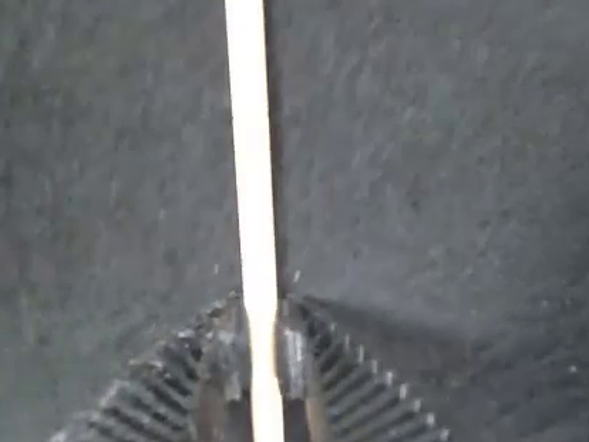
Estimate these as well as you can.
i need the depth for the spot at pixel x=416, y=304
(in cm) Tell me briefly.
The spot at pixel x=416, y=304 lies at roughly 12.2 centimeters from the camera.
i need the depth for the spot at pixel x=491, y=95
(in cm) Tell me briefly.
The spot at pixel x=491, y=95 lies at roughly 11.3 centimeters from the camera.
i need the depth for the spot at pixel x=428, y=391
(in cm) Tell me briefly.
The spot at pixel x=428, y=391 lies at roughly 12.7 centimeters from the camera.
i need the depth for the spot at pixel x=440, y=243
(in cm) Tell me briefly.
The spot at pixel x=440, y=243 lies at roughly 12.0 centimeters from the camera.
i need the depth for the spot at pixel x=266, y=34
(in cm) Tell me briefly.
The spot at pixel x=266, y=34 lies at roughly 10.9 centimeters from the camera.
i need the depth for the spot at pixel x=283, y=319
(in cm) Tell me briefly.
The spot at pixel x=283, y=319 lies at roughly 11.4 centimeters from the camera.
